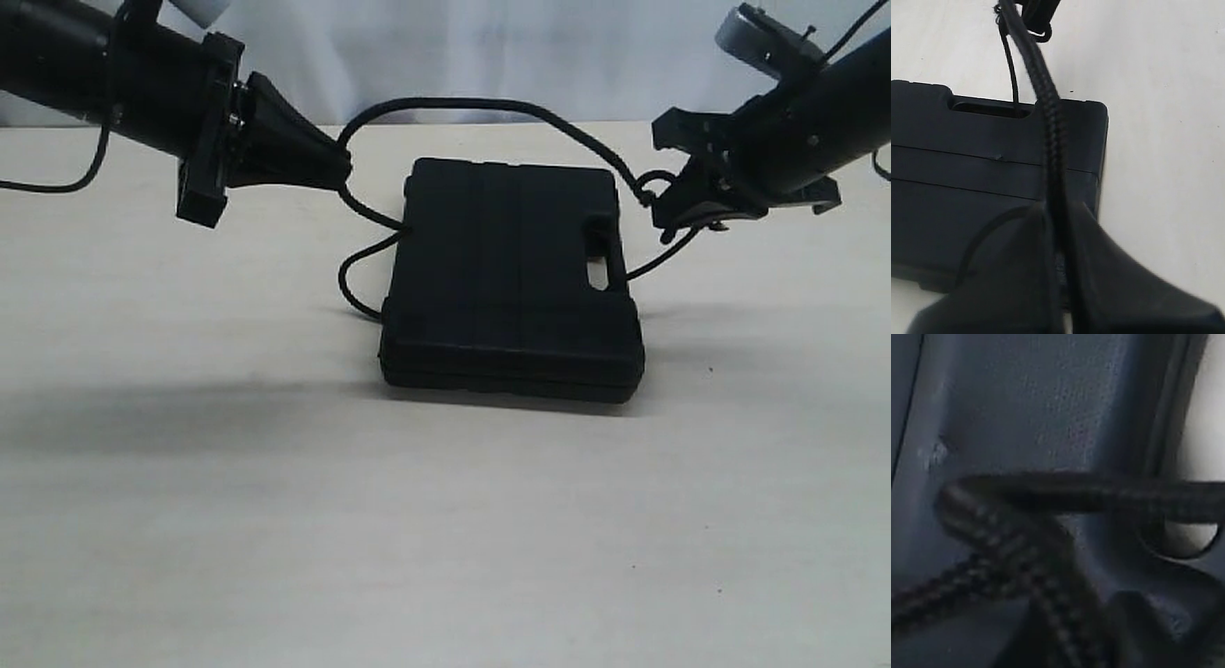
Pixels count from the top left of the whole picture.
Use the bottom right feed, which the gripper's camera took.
What's the camera's distance to pixel (1091, 632)? In metres, please. 0.101 meters
depth from camera for pixel (1187, 567)
In metres, please. 0.224 meters
Is it more than 0.4 meters from the camera to pixel (1183, 371)? Yes or no? no
Please tell me the depth of pixel (1148, 551) as seen from the camera. In metres, please. 0.227 meters
